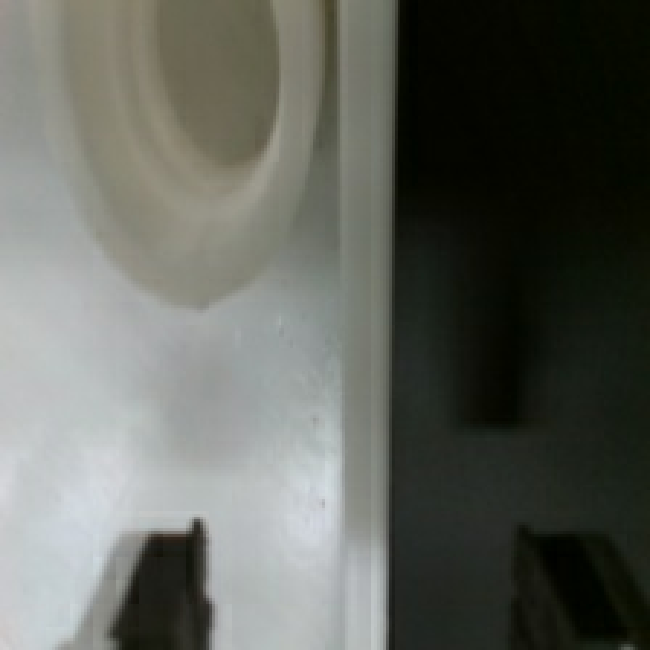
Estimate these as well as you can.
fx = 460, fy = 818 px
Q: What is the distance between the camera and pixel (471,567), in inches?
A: 4.6 in.
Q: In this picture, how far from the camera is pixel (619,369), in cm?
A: 10.3 cm.
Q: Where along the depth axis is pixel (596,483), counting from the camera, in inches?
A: 4.3 in.
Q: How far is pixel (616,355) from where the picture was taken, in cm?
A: 10.2 cm.
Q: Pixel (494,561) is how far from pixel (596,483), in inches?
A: 1.0 in.
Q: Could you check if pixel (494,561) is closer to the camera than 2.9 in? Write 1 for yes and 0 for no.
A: 0
